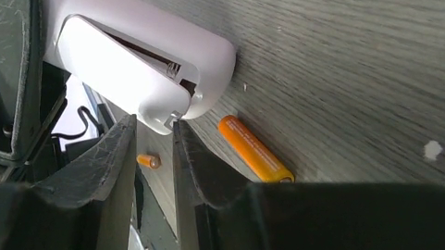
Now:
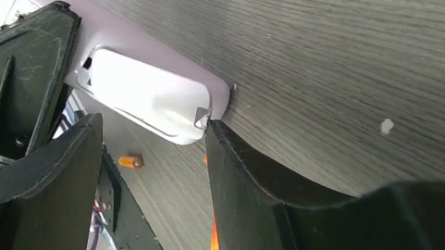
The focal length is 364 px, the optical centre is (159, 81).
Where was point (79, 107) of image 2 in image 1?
[101, 100]
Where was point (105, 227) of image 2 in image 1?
[131, 224]
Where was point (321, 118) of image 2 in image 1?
[345, 131]
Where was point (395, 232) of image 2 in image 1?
on the gripper
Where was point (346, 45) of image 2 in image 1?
[374, 42]
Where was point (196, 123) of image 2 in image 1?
moved
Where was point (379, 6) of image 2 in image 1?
out of view
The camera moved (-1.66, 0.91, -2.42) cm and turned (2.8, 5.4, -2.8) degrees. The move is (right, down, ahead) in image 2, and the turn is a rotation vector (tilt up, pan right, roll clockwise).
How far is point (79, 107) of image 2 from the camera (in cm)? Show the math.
Match in image 1: (101, 100)
Lens distortion: small
With the camera's turn undone = (101, 100) rotated by (-2.8, -5.4, 2.8) degrees = (64, 115)
Disparity in x = 64 - 79 = -15 px
Pixels from centre = 64 - 159 = -95 px
Depth = (focal length * move right - pixels from centre * move ahead) / disparity = (364 * (-1.66) - (-95) * (-2.42)) / (-15) = (-604.24 - 229.9) / (-15) = -834.14 / (-15) = 55.6 cm
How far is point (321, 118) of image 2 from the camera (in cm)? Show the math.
Match in image 1: (345, 131)
Lens distortion: small
With the camera's turn undone = (345, 131) rotated by (-2.8, -5.4, 2.8) degrees = (302, 155)
Disparity in y = 155 - 118 = 37 px
Pixels from centre = 155 - 81 = 74 px
Depth = (focal length * move down - pixels from centre * move ahead) / disparity = (364 * 0.91 - 74 * (-2.42)) / 37 = (331.24 - (-179.08)) / 37 = 510.32 / 37 = 13.8 cm
